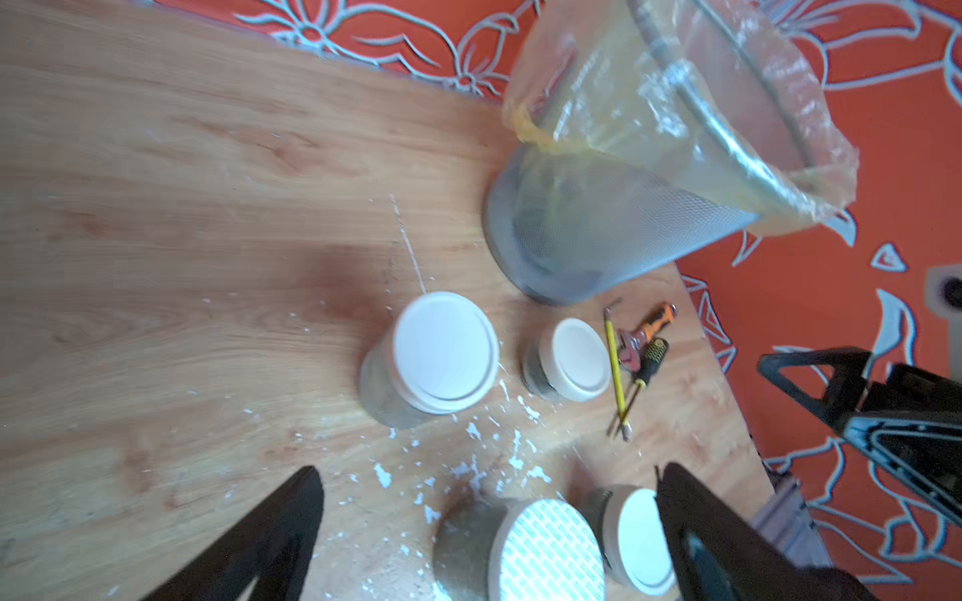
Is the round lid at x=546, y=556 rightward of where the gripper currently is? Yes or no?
Yes.

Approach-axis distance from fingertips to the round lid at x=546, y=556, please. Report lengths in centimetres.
6.1 centimeters.

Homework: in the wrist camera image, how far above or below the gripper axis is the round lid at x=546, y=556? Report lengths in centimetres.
Down: 15.7 centimeters.

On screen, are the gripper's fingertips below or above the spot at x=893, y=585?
Above.

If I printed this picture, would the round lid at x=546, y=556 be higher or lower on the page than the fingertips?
Lower.

